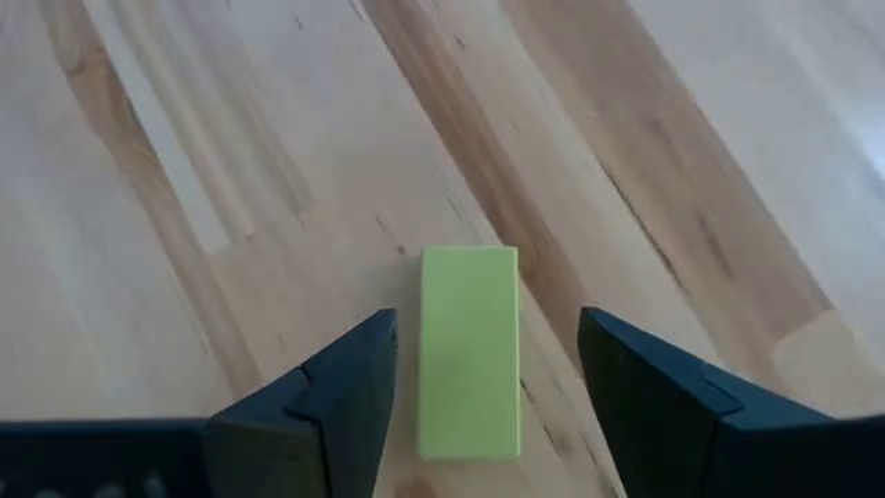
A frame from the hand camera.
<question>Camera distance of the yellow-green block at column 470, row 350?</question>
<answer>Estimated at 13.2 cm.</answer>
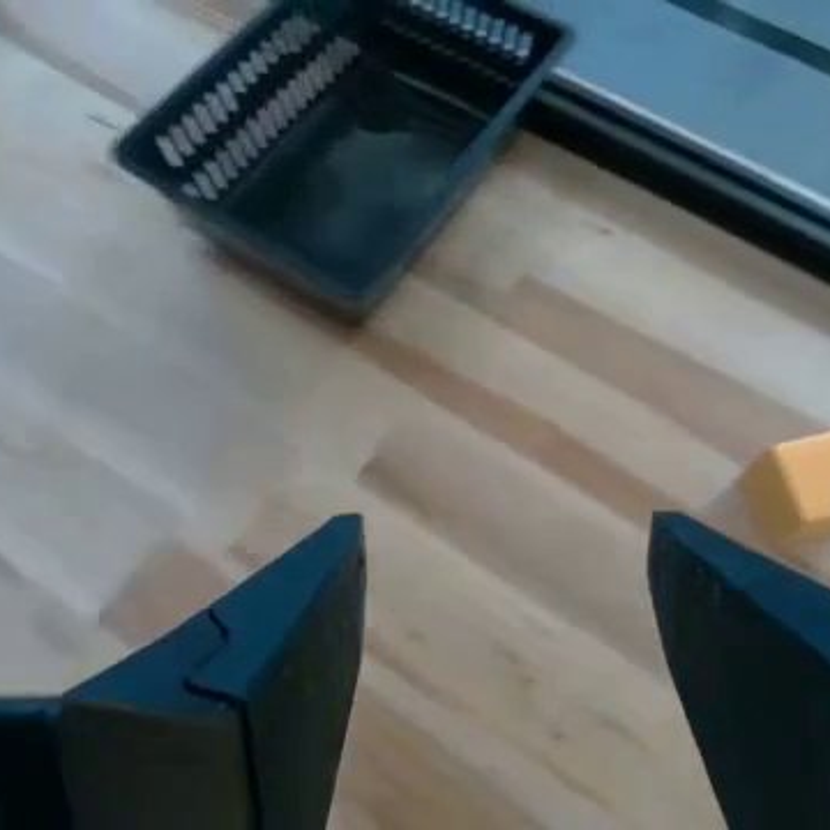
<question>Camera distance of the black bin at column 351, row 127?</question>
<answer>Estimated at 34.8 cm.</answer>
